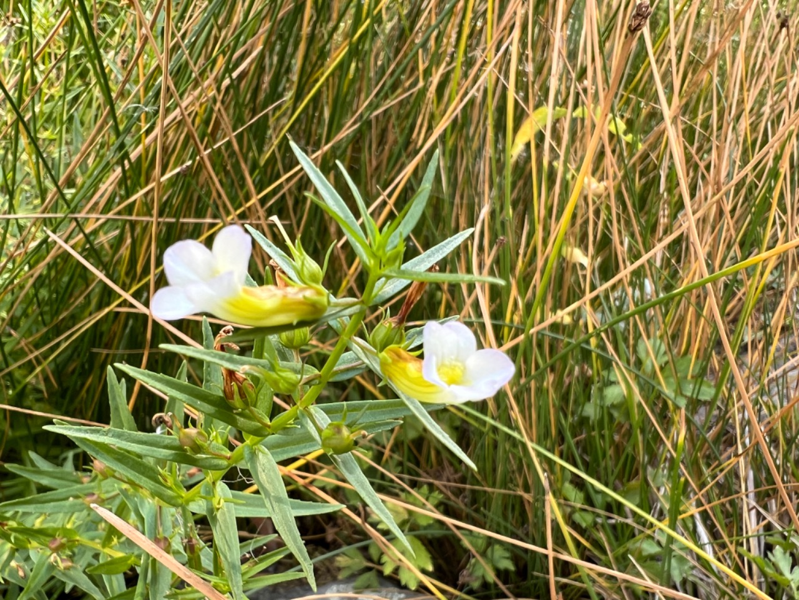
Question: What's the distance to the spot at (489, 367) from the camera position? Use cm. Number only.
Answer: 8.9

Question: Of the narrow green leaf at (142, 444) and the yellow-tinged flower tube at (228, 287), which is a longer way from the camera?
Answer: narrow green leaf

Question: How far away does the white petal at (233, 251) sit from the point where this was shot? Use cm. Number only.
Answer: 8.7

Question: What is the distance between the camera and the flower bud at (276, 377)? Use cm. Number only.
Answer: 10.0

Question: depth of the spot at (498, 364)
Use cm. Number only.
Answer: 8.9

